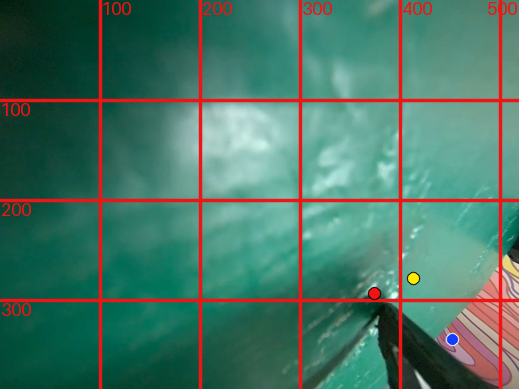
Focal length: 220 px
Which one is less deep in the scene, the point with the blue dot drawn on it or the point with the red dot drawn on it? the point with the red dot drawn on it
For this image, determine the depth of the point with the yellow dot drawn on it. 10.2 cm
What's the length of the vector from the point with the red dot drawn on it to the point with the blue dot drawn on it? 77.8 cm
